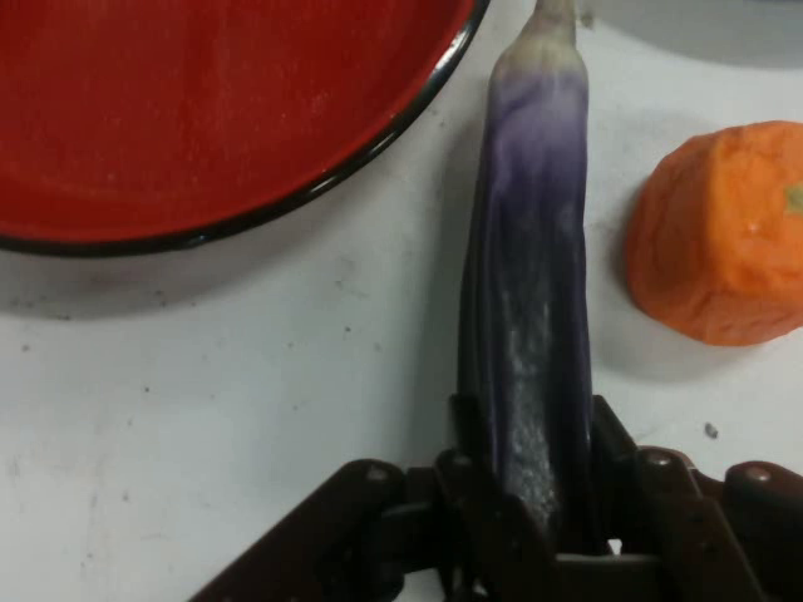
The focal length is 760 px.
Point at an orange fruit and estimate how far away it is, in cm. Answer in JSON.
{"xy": [722, 231], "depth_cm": 19.0}
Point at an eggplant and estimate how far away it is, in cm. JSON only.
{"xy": [533, 277], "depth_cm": 17.3}
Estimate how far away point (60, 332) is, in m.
0.242
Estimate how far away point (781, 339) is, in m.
0.239
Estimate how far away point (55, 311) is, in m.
0.244
